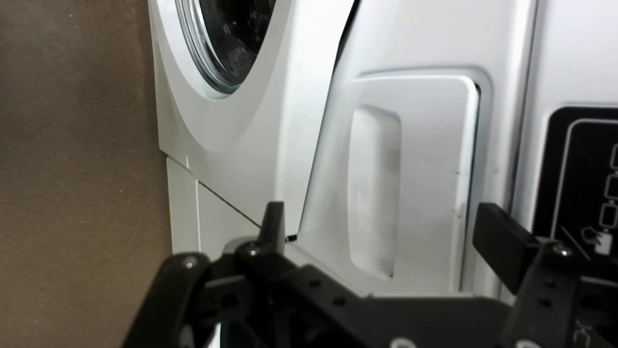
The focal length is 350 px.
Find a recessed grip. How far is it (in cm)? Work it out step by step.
Pixel: (374, 194)
Edge pixels: (370, 274), (376, 108)
Apparent size = √((376 - 370)² + (274 - 108)²) = 166 px
Real size ≈ 11.1 cm
Distance from the camera = focal length × real size / apparent size = 350 × 11.1 / 166 = 23.4 cm
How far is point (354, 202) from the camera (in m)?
0.239
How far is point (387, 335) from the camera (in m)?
0.072
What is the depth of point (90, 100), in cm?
73.8
